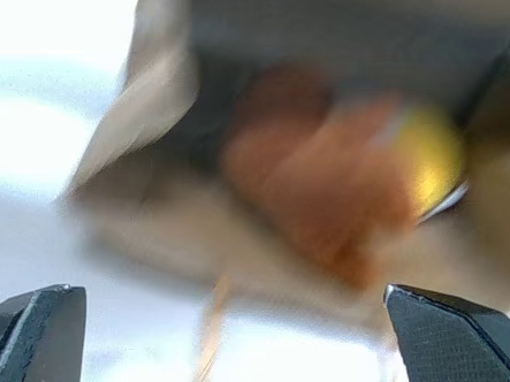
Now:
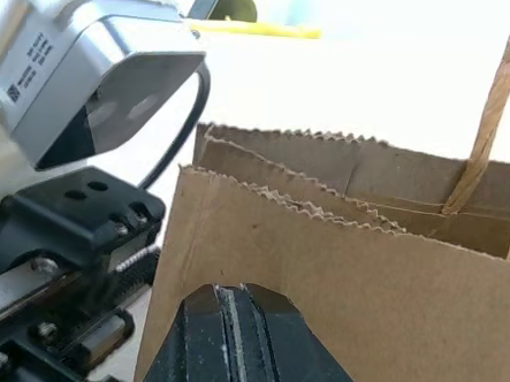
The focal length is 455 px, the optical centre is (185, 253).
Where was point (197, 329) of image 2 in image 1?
on the gripper
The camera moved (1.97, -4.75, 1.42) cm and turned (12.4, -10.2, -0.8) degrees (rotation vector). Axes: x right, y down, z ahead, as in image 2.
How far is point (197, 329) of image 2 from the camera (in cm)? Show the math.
In image 1: it moves with the camera, so can't triangulate
Estimated depth ≈ 7.1 cm
